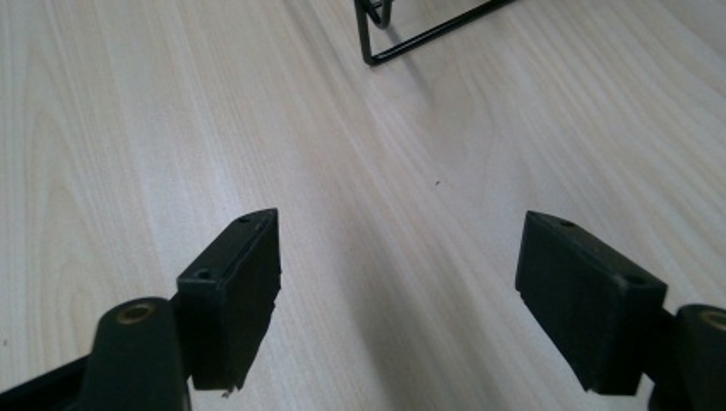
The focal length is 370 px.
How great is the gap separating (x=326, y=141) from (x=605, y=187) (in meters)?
0.114

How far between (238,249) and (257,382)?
83 mm

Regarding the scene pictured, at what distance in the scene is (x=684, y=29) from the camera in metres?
0.161

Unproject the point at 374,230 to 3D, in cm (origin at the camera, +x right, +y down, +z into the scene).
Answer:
(0.5, 1.0, 14.9)

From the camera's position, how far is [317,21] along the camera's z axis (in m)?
0.182

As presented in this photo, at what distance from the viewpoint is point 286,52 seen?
178 mm

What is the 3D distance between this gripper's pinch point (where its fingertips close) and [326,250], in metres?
0.044

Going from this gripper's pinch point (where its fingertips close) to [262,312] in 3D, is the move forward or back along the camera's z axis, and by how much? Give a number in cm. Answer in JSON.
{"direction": "back", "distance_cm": 2.8}

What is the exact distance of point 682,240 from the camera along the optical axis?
0.135m

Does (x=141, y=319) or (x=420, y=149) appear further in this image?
(x=420, y=149)

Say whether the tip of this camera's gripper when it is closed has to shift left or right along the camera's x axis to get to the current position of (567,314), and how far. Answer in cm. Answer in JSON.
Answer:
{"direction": "right", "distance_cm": 3.4}

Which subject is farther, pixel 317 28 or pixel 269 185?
pixel 317 28

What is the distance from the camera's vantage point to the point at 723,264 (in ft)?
0.429

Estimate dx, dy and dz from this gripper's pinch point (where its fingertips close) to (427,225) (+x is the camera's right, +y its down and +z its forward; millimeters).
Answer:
(17, 1, 35)

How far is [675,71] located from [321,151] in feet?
0.504

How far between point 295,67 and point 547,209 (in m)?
0.127

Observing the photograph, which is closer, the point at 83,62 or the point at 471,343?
the point at 471,343

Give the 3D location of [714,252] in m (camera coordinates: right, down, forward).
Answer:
(0.126, 0.017, 0.132)

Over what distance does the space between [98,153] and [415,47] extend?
0.508 ft

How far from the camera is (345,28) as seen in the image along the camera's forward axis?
0.179 metres

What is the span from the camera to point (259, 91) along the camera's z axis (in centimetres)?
17.3

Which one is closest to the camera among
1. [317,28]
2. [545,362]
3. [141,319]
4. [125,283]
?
[141,319]

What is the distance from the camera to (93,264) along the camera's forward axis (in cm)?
15.5

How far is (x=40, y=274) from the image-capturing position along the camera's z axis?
0.512 feet

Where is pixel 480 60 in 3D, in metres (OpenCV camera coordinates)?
(0.053, -0.065, 0.167)

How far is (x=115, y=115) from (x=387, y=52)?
13.3 cm

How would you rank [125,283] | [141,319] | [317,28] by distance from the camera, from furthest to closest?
1. [317,28]
2. [125,283]
3. [141,319]
